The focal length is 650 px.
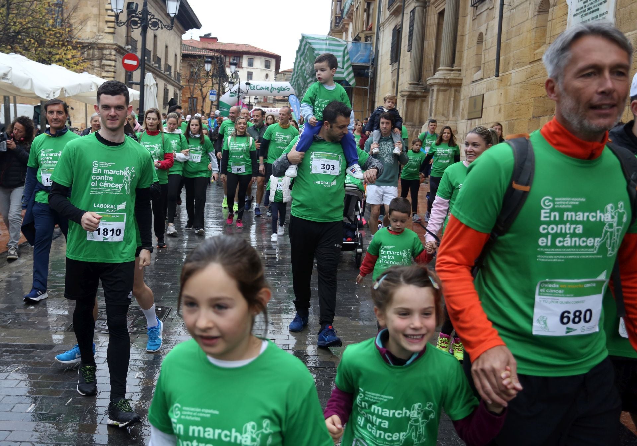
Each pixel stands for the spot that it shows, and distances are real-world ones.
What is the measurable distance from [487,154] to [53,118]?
5.45m

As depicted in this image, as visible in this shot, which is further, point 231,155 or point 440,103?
point 440,103

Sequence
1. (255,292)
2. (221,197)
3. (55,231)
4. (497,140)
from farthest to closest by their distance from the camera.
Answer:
(221,197) > (55,231) > (497,140) > (255,292)

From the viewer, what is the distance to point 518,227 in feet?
7.33

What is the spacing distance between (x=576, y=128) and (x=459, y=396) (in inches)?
41.7

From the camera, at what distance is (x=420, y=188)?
21688mm

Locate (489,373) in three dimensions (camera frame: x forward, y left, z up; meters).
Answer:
(2.06, -0.54, -0.48)

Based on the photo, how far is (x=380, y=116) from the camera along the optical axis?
34.1 ft

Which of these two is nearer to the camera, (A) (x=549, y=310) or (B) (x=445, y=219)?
(A) (x=549, y=310)

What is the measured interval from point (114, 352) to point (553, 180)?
3.03 metres

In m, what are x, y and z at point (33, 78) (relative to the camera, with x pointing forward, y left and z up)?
(11.80, 5.21, 2.63)

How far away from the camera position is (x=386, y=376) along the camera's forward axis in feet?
8.22

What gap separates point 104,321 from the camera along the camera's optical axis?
253 inches

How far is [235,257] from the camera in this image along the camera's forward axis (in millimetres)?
1991

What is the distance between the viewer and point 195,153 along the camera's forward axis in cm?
1138

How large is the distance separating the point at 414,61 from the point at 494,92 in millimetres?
8981

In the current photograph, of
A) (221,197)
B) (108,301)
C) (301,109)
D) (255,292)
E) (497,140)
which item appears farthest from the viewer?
(221,197)

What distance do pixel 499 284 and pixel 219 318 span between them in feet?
3.39

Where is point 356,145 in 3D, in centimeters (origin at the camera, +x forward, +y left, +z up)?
(621, -36, 75)

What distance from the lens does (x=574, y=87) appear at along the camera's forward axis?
2205mm

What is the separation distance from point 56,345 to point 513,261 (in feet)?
15.0

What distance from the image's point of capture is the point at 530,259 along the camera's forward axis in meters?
2.24

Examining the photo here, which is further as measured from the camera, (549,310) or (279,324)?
(279,324)
